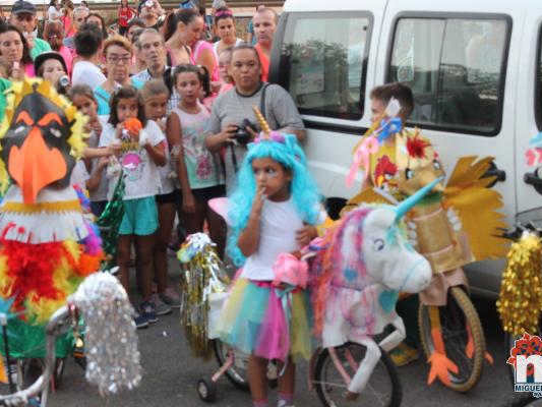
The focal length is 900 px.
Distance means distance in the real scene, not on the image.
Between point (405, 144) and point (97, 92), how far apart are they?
261 cm

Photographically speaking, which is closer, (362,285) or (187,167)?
(362,285)

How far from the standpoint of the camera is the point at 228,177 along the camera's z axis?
20.2 feet

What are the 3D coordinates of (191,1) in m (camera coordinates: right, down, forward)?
(-0.94, -2.40, 10.71)

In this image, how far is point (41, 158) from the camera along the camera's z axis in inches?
159

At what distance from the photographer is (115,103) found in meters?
5.79

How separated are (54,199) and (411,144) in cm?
190

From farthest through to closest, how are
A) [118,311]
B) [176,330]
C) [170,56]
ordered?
[170,56]
[176,330]
[118,311]

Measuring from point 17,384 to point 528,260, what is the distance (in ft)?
7.99

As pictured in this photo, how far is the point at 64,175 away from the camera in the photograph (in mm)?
4124

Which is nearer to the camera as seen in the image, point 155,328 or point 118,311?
point 118,311

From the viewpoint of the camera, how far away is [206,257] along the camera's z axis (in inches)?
184

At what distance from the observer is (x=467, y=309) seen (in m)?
4.70

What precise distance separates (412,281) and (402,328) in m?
0.44

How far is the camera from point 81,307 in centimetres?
321

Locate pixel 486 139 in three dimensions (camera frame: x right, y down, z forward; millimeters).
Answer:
(1191, -351, 4952)

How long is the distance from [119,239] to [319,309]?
7.23ft

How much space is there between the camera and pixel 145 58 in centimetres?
717

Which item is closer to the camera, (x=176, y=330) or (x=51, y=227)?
(x=51, y=227)

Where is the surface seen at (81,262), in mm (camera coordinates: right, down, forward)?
(-909, 281, 4330)

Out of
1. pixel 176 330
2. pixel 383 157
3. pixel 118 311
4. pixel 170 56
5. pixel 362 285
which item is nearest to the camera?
pixel 118 311

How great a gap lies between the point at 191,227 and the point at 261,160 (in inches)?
94.1

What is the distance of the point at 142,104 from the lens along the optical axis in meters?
5.85
